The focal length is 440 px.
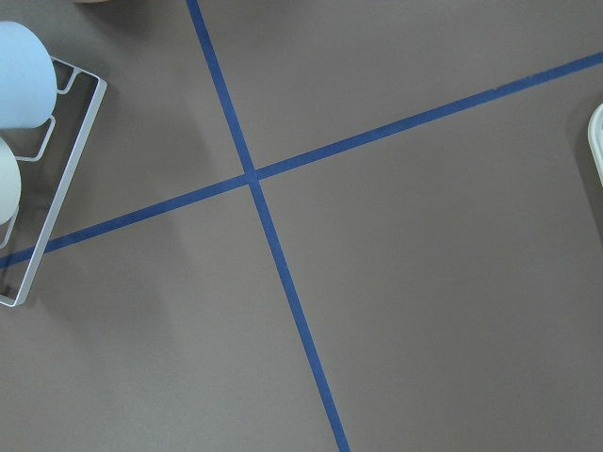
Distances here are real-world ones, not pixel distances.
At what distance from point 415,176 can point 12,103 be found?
0.318 metres

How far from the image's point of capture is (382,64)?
0.395 metres

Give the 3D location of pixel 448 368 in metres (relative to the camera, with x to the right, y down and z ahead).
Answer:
(0.136, 0.129, 0.405)

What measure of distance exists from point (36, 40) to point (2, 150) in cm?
8.0

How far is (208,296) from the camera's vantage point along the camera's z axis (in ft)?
1.335

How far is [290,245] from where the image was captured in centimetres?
40.3

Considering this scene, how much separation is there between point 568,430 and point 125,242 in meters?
0.447

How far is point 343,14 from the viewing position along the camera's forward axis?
39.4 cm

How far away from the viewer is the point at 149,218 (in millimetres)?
405

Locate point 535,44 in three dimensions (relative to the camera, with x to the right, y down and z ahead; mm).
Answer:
(209, -165, 391)

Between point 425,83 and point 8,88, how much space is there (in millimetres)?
325

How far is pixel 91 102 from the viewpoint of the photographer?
39.3 cm

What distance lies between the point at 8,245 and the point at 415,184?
0.381m

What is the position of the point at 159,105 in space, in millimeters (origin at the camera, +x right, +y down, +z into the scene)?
(-130, -112, 401)

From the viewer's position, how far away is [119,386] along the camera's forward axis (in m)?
0.412

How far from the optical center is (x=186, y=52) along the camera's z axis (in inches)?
15.67

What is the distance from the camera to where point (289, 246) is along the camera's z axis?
0.403m

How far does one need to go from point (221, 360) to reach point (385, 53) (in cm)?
31.9
